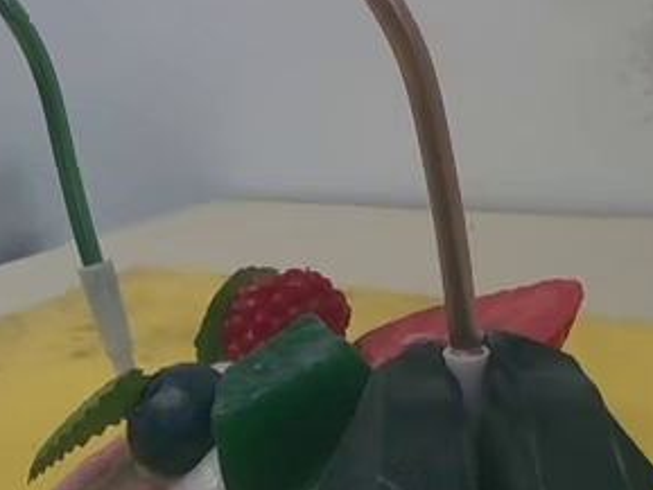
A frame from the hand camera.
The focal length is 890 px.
Could you estimate how far the spot at pixel (260, 461) is from the camera in m? Answer: Its depth is about 0.107 m.
depth check: the spot at pixel (593, 394) beyond the spot at pixel (177, 421)? (Y/N) Answer: N
What's the depth of the spot at pixel (446, 459) in this frame in m? Answer: I'd estimate 0.070 m.
How much further from the lens than the spot at pixel (412, 466) is the spot at pixel (141, 405) in m? Answer: Just about 0.054 m.
